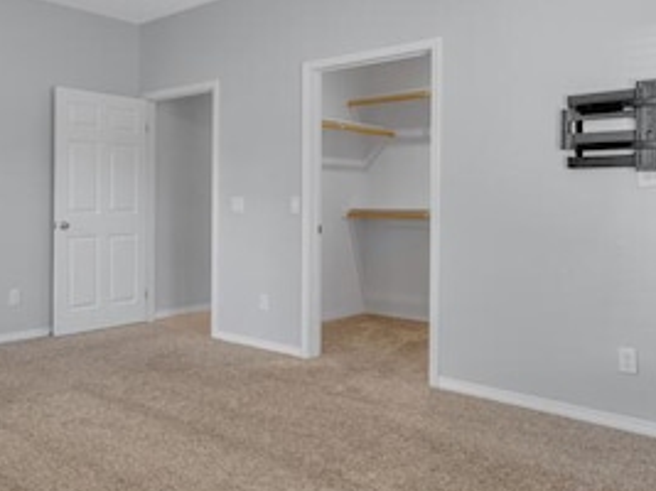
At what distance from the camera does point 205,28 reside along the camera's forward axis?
17.5ft

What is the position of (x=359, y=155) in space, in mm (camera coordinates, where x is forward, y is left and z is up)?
(6569, -256, 885)

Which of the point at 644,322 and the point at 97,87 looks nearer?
the point at 644,322

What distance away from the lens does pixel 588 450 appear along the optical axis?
3.23 meters

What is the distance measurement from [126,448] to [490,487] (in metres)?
1.52

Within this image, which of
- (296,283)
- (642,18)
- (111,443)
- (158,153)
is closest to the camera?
(111,443)

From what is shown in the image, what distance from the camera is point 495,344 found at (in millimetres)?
3973

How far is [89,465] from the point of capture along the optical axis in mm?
2659

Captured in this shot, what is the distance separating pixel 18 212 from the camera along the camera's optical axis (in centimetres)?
492

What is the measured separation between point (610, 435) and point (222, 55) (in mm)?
3709

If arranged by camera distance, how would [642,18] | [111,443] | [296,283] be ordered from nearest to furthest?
[111,443]
[642,18]
[296,283]

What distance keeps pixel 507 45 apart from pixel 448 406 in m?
2.02

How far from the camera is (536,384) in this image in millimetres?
3847

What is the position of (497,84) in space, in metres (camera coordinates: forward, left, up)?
(3.91, -0.91, 0.92)

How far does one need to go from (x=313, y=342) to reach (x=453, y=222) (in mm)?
1407

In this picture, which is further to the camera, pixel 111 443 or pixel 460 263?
pixel 460 263

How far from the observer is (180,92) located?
558cm

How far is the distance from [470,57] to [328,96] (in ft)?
6.95

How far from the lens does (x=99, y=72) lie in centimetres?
549

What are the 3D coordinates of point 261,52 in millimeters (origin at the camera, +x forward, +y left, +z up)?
(4951, 533, 1466)

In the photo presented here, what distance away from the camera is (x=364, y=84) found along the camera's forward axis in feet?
21.0

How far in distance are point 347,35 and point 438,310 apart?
6.25 ft

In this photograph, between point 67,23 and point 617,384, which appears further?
point 67,23
